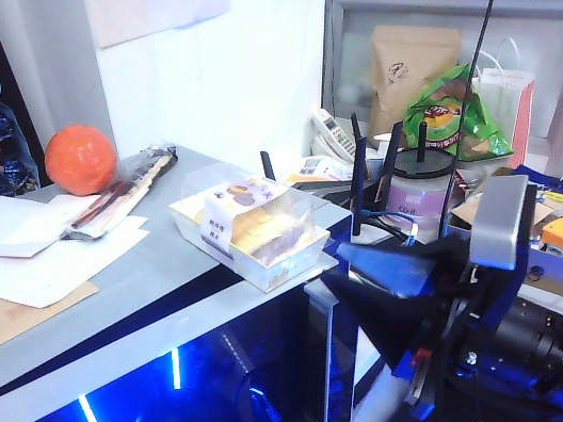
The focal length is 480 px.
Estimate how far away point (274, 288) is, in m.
0.394
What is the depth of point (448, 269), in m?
0.342
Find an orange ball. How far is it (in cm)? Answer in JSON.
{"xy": [79, 152], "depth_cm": 52.3}
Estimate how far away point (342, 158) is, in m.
1.160
